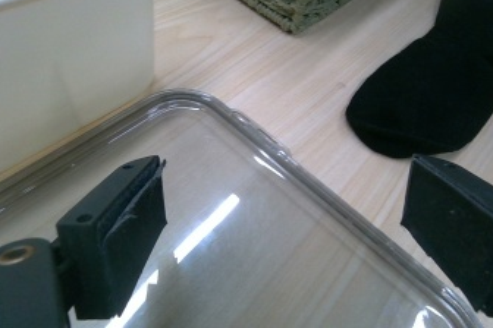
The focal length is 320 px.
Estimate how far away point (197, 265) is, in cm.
13.4
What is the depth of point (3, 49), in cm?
10.1
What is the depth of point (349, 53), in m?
0.23
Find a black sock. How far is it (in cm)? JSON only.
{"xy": [449, 79], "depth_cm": 22.7}
